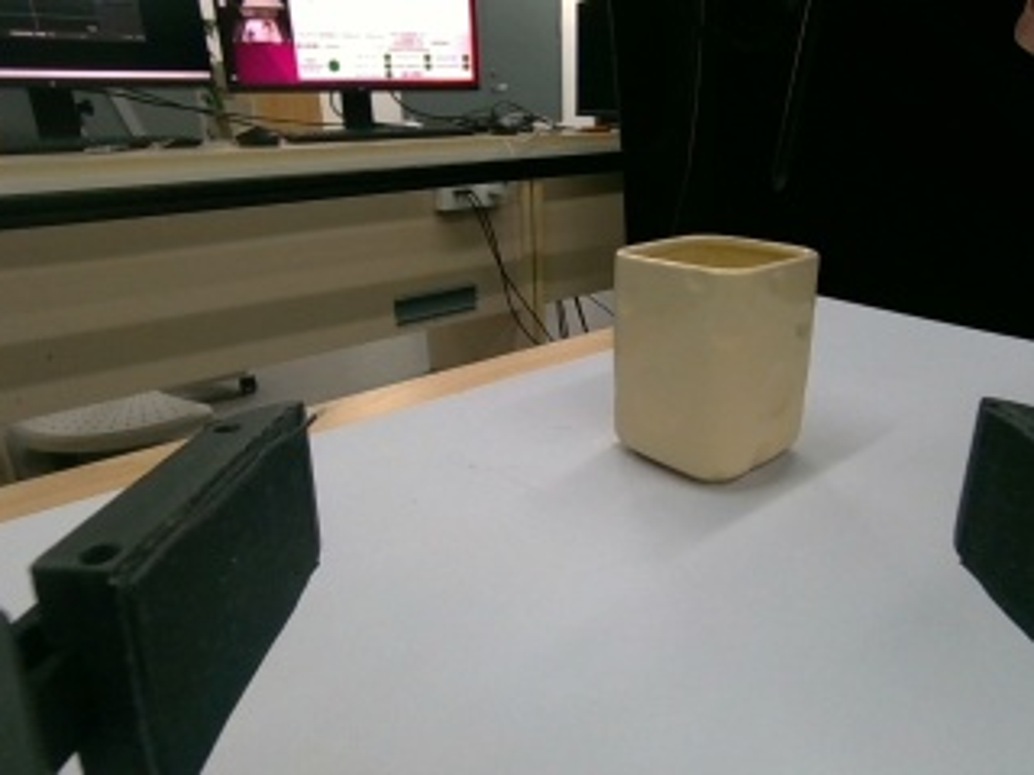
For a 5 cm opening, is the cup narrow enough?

nope

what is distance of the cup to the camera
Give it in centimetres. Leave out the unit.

31.1

